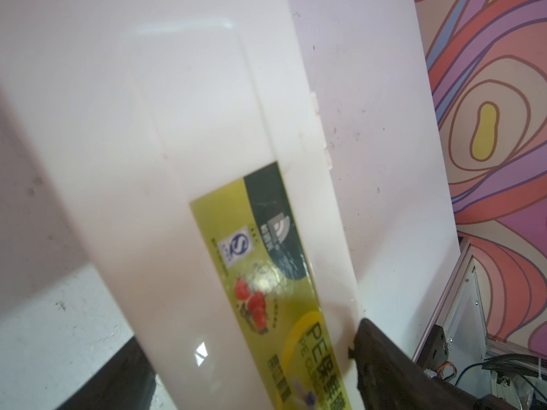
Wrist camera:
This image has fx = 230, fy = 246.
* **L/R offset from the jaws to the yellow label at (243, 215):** 3 millimeters left
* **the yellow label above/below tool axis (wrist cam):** 54 millimeters up
